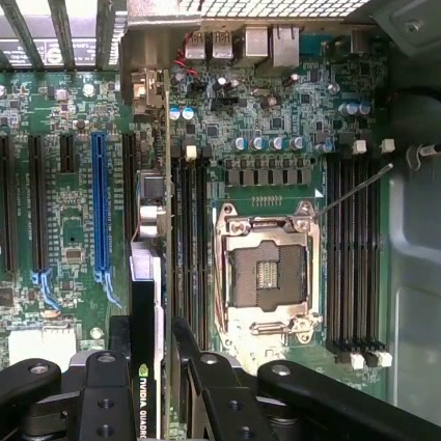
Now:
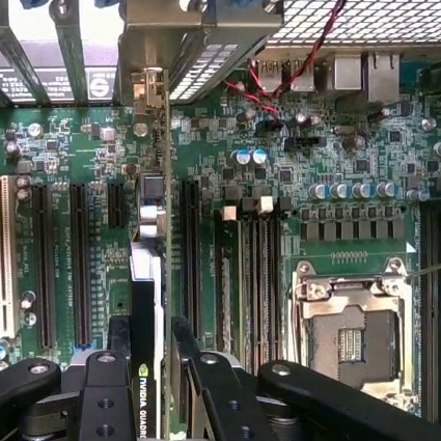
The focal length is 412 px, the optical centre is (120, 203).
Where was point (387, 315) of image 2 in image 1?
[297, 249]
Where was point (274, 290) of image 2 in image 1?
[202, 227]
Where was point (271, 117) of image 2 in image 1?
[195, 80]
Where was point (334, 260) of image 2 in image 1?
[254, 203]
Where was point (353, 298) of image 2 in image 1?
[268, 234]
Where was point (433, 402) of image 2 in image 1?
[335, 322]
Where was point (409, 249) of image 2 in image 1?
[317, 194]
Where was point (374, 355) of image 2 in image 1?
[286, 283]
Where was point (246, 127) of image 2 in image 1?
[178, 89]
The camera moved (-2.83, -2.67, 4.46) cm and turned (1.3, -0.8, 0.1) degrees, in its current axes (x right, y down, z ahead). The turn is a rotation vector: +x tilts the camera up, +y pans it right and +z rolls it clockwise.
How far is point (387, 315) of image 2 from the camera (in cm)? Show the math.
In image 1: (297, 249)
Lens distortion: too large to triangulate
Depth by eye ≈ 23.7 cm
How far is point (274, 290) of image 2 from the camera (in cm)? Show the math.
In image 1: (202, 227)
Lens distortion: small
With the camera's turn undone = (202, 227) rotated by (-1.3, 0.8, -0.1) degrees = (208, 236)
Parallax in x = 208 − 274 = -66 px
Pixels from centre = 208 − 120 = 88 px
Depth = (focal length × move right − pixels from centre × move ahead) / parallax = (412 × (-2.83) − 88 × 4.46) / (-66) = (-1165.96 − 392.48) / (-66) = -1558.44 / (-66) = 23.6 cm
